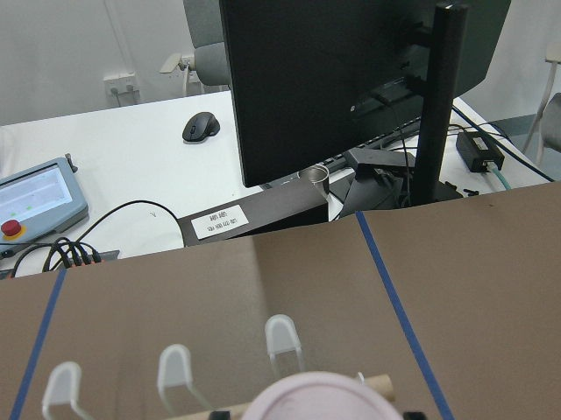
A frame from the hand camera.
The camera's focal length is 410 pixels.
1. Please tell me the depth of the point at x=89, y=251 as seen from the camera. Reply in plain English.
In camera coordinates, the point at x=89, y=251 has a depth of 68.7 cm.
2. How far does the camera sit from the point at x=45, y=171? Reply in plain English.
Looking through the camera, the point at x=45, y=171 is about 84.1 cm away.
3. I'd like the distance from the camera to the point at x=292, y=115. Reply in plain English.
In camera coordinates, the point at x=292, y=115 has a depth of 52.9 cm.
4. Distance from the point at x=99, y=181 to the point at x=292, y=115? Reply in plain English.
The distance separating the point at x=292, y=115 and the point at x=99, y=181 is roughly 52.0 cm.
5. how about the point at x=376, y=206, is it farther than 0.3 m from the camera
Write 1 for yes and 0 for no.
1
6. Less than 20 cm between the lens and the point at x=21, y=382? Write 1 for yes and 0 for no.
0
